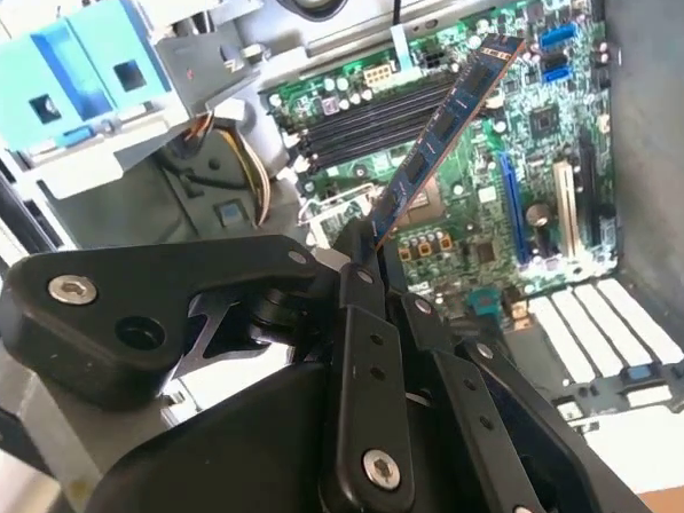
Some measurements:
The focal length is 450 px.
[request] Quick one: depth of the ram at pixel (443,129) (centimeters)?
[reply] Somewhere near 14.1 centimeters.
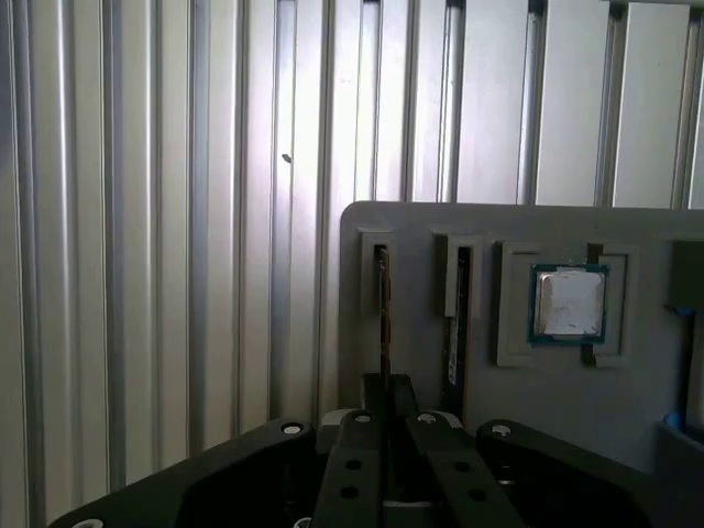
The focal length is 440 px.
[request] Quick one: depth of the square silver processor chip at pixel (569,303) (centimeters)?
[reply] Somewhere near 19.6 centimeters.
